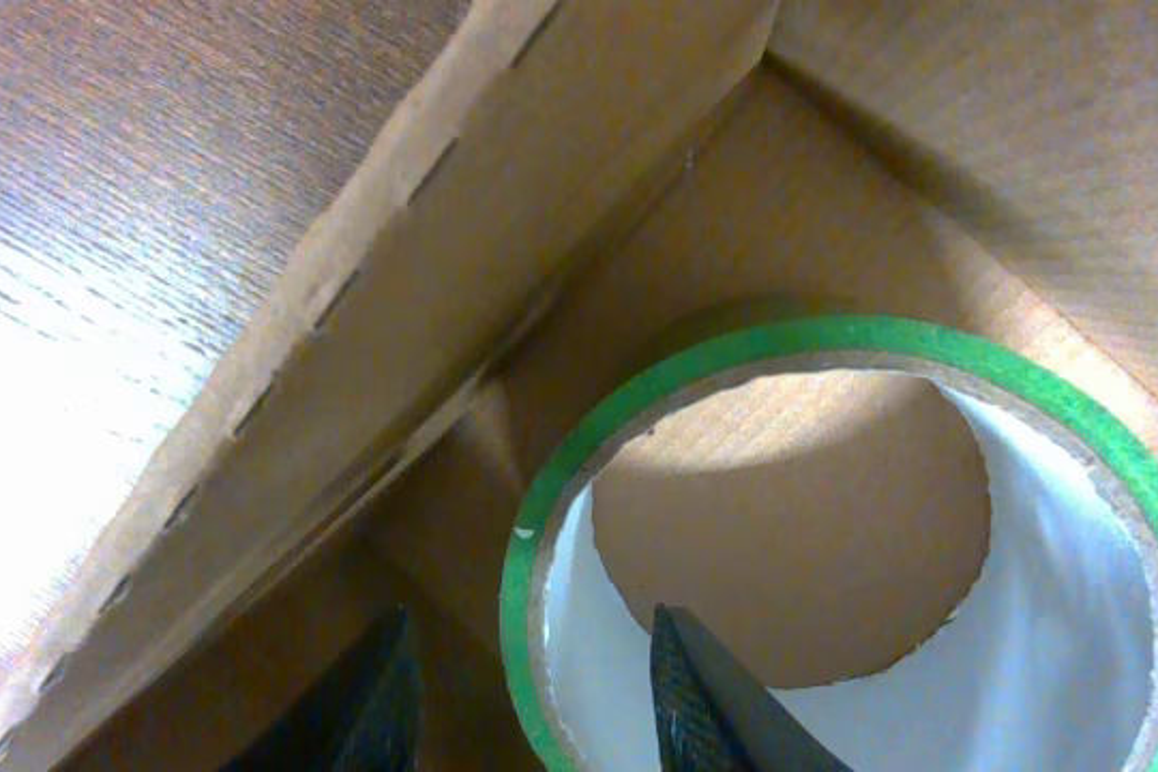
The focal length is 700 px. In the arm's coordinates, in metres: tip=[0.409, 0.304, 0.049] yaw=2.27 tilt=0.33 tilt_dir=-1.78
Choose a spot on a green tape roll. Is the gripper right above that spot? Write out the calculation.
Green tape roll: pixel (871, 333)
Where the gripper would land: (594, 501)
Error right in the picture ≈ 0.040 m
Error up in the picture ≈ 0.042 m
Picture right, in the arm's axes = (cos(yaw), sin(yaw)) = (cos(2.27), sin(2.27)) = (-0.644, 0.765)
Picture up, in the arm's axes = (-sin(yaw), cos(yaw)) = (-0.765, -0.644)
Move = error right × picture right + error up × picture up = 0.040 × (-0.644, 0.765) + 0.042 × (-0.765, -0.644) = (-0.058, 0.004) m
Target = tip + move = (0.409, 0.304) + (-0.058, 0.004) = (0.351, 0.308) m
Length of the move = √((-0.058)² + 0.004²) = 0.058 m
Lined up (within 0.02 m)? 0.058 ≥ 0.02, so no
